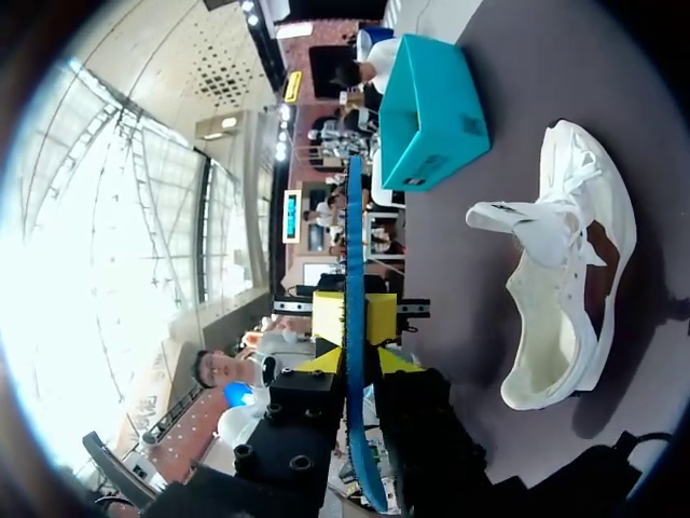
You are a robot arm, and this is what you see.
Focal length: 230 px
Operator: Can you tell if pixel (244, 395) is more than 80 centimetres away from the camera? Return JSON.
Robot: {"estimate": true}
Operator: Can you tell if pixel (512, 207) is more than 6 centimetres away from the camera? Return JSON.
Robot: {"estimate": true}
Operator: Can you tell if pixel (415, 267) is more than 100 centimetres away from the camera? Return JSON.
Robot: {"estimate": false}
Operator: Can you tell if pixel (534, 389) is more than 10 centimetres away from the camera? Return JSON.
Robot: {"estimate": true}
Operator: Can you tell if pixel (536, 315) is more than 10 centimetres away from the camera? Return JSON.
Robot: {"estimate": true}
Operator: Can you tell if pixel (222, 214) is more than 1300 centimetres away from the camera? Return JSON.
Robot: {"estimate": false}
